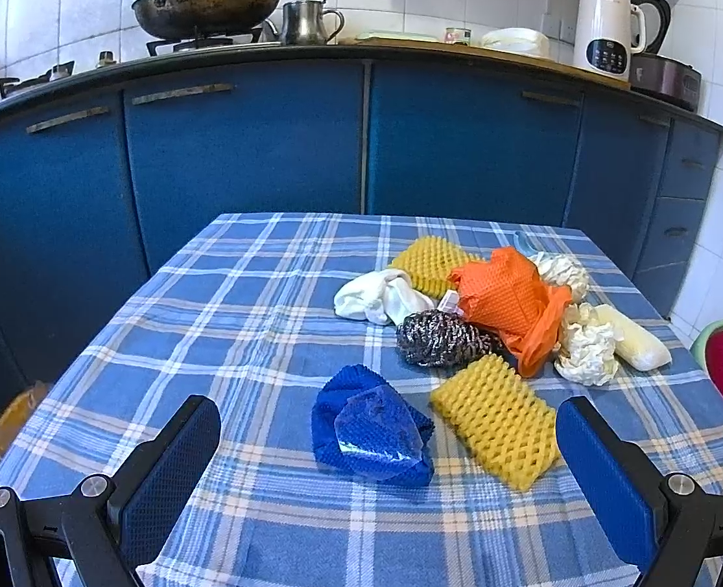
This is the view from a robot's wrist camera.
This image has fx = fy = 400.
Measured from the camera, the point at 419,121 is 24.2 in away.
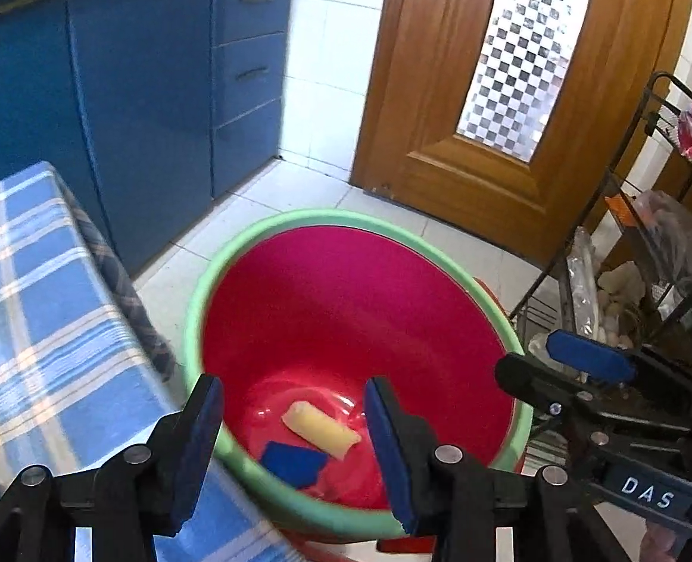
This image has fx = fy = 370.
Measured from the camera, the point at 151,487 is 2.5 in away.
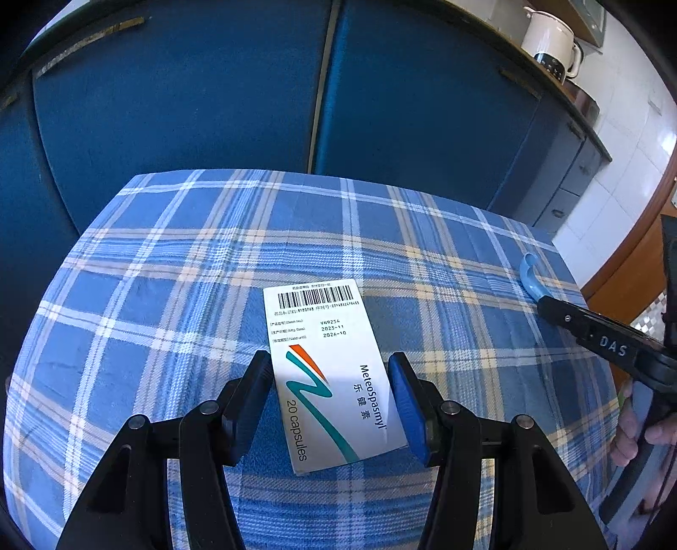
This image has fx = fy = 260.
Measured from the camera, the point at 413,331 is 5.8 in away.
